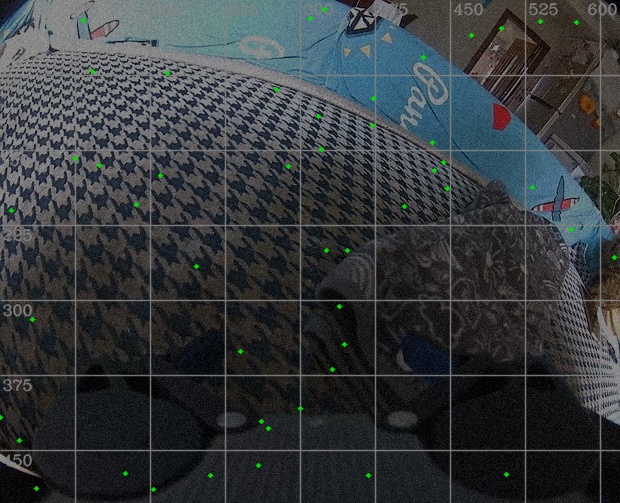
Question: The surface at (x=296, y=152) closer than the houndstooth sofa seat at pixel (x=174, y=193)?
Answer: no

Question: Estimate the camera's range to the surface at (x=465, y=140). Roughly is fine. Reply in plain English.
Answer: The camera sees the surface at (x=465, y=140) at a depth of 46 centimetres.

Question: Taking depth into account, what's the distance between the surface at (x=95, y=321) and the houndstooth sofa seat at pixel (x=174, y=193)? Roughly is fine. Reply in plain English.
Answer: The 3D distance between the surface at (x=95, y=321) and the houndstooth sofa seat at pixel (x=174, y=193) comes to 11 centimetres.

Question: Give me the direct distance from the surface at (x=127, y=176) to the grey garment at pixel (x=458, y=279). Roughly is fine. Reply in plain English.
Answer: In the real scene, the surface at (x=127, y=176) and the grey garment at pixel (x=458, y=279) are separated by 28 centimetres, point to point.

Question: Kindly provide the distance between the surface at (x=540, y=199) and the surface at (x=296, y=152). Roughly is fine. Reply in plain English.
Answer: The distance separating the surface at (x=540, y=199) and the surface at (x=296, y=152) is roughly 61 centimetres.

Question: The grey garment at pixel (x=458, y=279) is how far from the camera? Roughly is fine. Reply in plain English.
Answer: Along the camera's viewing axis, the grey garment at pixel (x=458, y=279) is 22 centimetres out.

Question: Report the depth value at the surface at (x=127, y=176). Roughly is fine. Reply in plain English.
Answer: The distance between the lens and the surface at (x=127, y=176) is 19 centimetres.

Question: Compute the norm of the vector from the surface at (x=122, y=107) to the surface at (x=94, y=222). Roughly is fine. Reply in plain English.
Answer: The estimated distance from the surface at (x=94, y=222) to the surface at (x=122, y=107) is 17 centimetres.

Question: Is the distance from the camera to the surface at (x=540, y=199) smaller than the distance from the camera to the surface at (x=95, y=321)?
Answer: no

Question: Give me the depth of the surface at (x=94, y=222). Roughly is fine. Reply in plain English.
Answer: In camera coordinates, the surface at (x=94, y=222) has a depth of 16 centimetres.

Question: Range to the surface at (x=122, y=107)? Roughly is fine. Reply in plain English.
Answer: The range from the camera to the surface at (x=122, y=107) is 23 centimetres.

